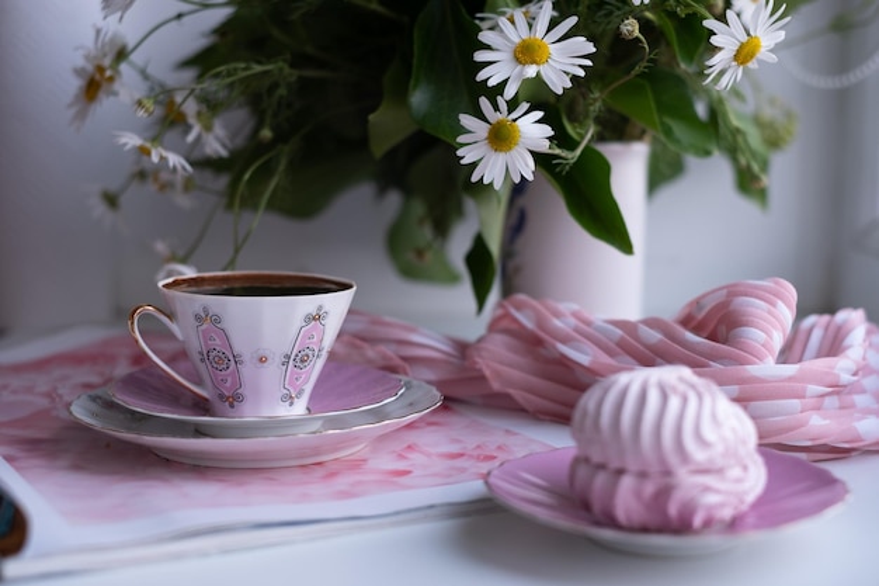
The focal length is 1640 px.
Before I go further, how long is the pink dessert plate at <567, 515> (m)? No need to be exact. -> 0.13
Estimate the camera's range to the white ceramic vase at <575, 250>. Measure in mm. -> 904
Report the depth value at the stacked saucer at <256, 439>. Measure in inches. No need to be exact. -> 26
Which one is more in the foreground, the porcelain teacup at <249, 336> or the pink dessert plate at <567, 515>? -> pink dessert plate
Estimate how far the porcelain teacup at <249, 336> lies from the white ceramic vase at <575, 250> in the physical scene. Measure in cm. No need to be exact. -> 26
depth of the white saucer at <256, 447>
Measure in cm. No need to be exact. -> 66
